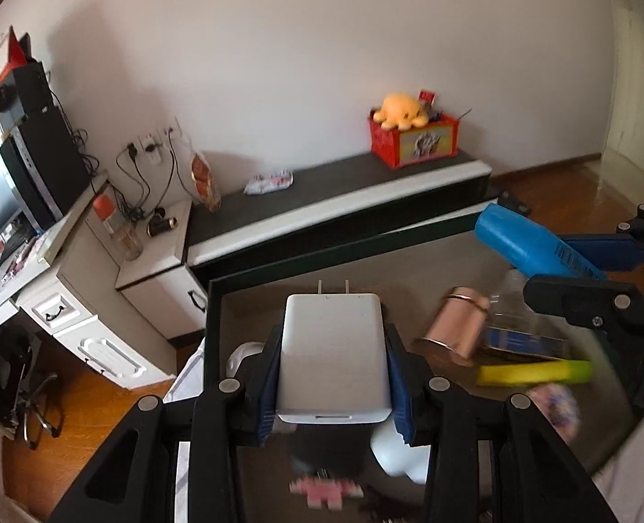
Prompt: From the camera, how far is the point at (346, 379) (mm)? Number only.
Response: 89

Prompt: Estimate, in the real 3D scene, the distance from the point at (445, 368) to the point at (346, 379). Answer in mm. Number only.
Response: 108

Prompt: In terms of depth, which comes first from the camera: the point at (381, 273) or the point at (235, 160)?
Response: point at (381, 273)

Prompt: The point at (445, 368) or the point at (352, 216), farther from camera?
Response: point at (352, 216)

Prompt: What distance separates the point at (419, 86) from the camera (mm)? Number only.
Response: 993

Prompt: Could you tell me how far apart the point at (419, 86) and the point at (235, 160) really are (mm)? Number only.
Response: 845

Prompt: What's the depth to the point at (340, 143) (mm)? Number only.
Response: 1101

